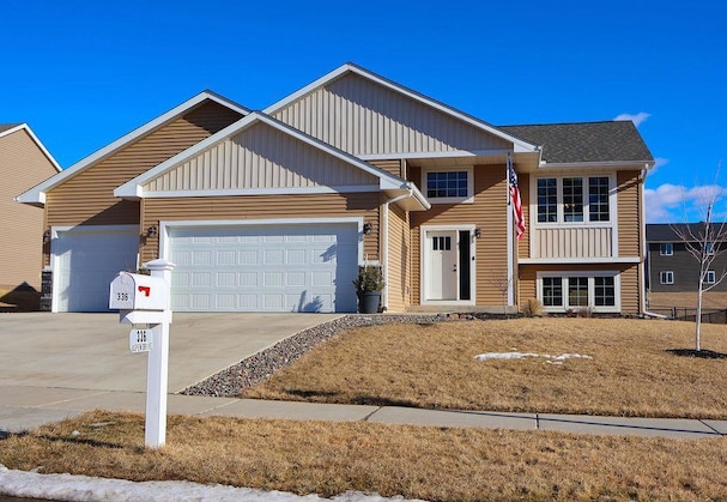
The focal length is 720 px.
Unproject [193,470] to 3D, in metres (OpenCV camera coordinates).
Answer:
(-1.36, 1.75, 5.80)

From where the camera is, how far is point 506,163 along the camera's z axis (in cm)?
2059

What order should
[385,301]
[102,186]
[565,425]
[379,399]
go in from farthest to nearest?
[102,186]
[385,301]
[379,399]
[565,425]

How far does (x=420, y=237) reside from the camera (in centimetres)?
2109

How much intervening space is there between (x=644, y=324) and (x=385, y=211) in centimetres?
644

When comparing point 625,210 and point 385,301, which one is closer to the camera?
point 385,301

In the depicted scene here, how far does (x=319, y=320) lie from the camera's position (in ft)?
51.0

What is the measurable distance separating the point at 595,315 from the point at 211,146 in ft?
38.4

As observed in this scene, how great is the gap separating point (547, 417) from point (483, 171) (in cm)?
1322

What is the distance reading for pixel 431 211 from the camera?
2109 cm

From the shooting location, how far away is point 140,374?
36.6 feet

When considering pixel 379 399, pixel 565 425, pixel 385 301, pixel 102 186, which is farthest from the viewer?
pixel 102 186

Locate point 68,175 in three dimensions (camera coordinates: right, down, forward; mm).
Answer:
(-8611, -2206, 21156)

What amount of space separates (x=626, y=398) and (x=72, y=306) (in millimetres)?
16187

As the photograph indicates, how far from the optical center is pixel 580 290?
21917 millimetres

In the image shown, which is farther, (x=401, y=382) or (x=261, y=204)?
(x=261, y=204)

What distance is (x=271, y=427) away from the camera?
7.51 m

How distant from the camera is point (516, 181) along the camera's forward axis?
20.4 meters

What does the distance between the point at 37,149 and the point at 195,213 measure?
68.5 ft

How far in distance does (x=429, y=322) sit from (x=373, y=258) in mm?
3062

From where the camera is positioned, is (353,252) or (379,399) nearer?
(379,399)

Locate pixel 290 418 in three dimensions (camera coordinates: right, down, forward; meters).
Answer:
(-0.83, 1.90, 8.20)

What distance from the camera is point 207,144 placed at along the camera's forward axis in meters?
18.5
